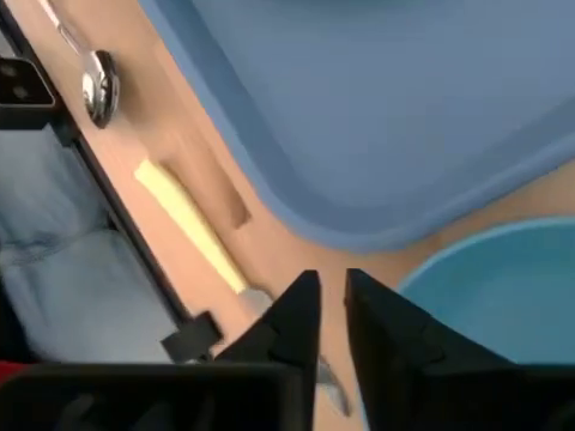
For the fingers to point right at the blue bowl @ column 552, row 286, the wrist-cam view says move down.
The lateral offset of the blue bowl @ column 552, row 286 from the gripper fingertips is eleven centimetres to the right.
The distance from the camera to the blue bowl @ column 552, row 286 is eighteen centimetres.
